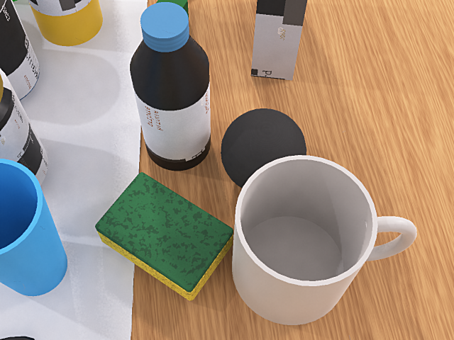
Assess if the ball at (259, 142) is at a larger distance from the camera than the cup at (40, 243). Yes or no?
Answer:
yes
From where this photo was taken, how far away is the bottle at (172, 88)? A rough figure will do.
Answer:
~15 inches
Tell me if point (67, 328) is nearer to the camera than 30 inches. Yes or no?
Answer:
yes
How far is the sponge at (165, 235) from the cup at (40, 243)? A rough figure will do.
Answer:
~4 inches
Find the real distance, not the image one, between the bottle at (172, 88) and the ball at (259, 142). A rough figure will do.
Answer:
~3 inches
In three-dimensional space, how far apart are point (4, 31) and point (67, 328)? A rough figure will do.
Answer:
~9 inches
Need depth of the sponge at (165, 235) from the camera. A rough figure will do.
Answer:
~17 inches
